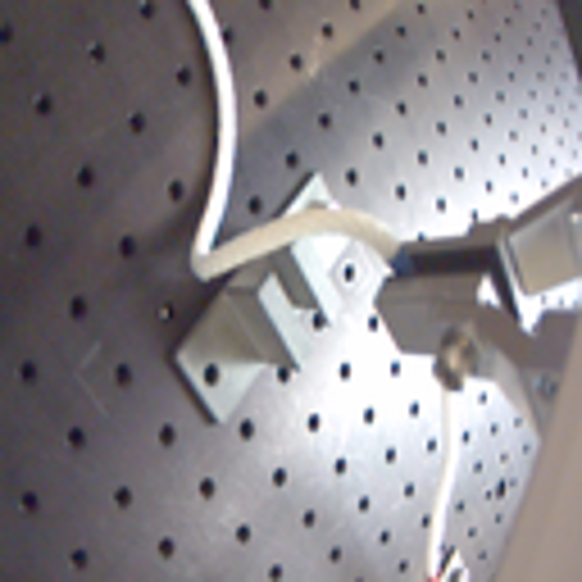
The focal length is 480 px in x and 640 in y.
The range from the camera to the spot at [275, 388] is 0.198 m.
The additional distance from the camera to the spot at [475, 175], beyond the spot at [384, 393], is 0.047 m.
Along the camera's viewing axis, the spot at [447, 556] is 0.276 m out.
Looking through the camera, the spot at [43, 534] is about 0.143 m away.
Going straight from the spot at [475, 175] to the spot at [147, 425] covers 0.223 m.
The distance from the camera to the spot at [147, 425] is 0.166 m.
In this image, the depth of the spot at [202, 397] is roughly 0.176 m.
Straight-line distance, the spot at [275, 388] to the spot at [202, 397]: 0.035 m.
